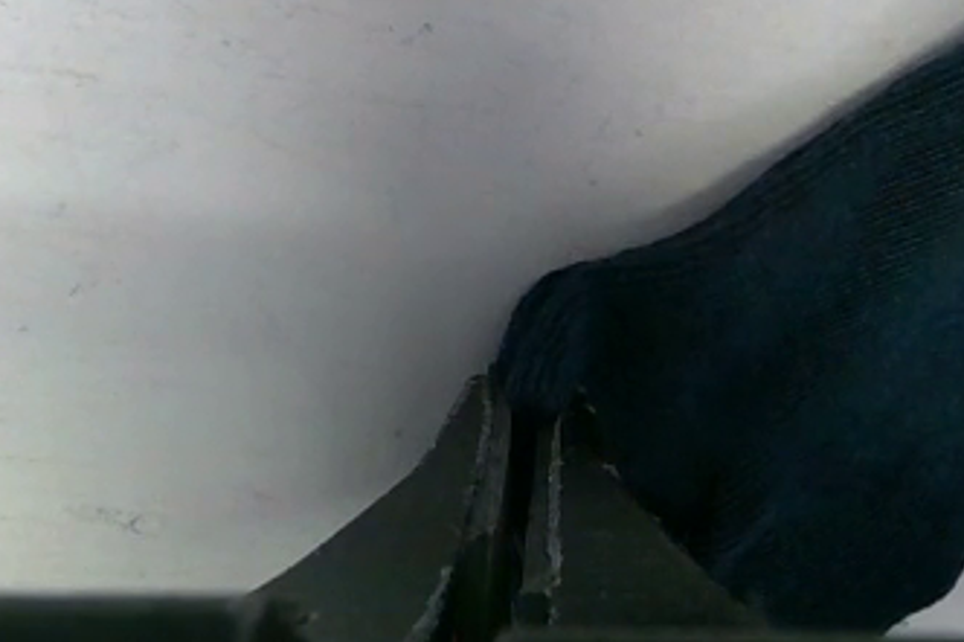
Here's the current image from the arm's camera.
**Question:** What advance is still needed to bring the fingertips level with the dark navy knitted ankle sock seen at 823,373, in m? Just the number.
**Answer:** 0.012

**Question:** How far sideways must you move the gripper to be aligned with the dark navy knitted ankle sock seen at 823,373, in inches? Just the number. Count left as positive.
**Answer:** -1.6

